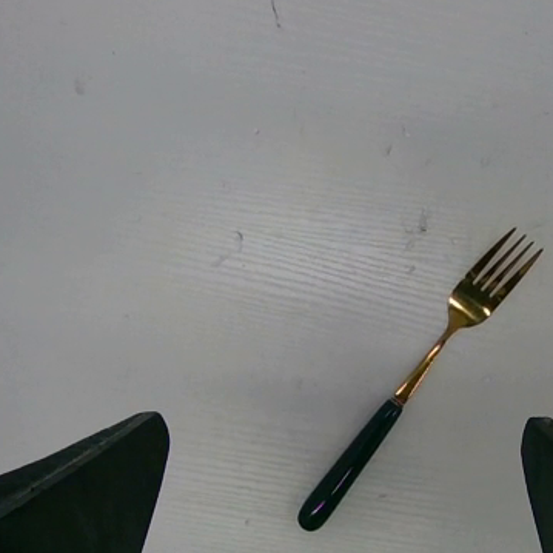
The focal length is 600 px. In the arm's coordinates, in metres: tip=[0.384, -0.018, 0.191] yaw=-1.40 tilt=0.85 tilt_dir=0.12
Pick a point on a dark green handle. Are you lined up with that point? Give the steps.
Dark green handle: pixel (330, 492)
Going straight down, the gripper lands at: (339, 379)
Gap right in the picture ≈ -0.005 m
Gap up in the picture ≈ -0.059 m
Picture right, in the arm's axes = (cos(yaw), sin(yaw)) = (cos(-1.40), sin(-1.40)) = (0.170, -0.985)
Picture up, in the arm's axes = (-sin(yaw), cos(yaw)) = (0.985, 0.170)
Move = gap right * picture right + gap up * picture up = -0.005 * (0.170, -0.985) + (-0.059) * (0.985, 0.170) = (-0.059, -0.005) m
Target = tip + move = (0.384, -0.018) + (-0.059, -0.005) = (0.325, -0.023) m
Distance to move = sqrt((-0.059)^2 + (-0.005)^2) = 0.059 m
Lined up (within 0.02 m)? 0.059 >= 0.02, so no
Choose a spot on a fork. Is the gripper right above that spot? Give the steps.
Fork: pixel (487, 284)
Going straight down, the gripper lands at: (339, 379)
Gap right in the picture ≈ 0.077 m
Gap up in the picture ≈ 0.051 m
Picture right, in the arm's axes = (cos(yaw), sin(yaw)) = (cos(-1.40), sin(-1.40)) = (0.170, -0.985)
Picture up, in the arm's axes = (-sin(yaw), cos(yaw)) = (0.985, 0.170)
Move = gap right * picture right + gap up * picture up = 0.077 * (0.170, -0.985) + 0.051 * (0.985, 0.170) = (0.063, -0.067) m
Target = tip + move = (0.384, -0.018) + (0.063, -0.067) = (0.447, -0.085) m
Distance to move = sqrt(0.063^2 + (-0.067)^2) = 0.092 m
Lined up (within 0.02 m)? 0.092 >= 0.02, so no
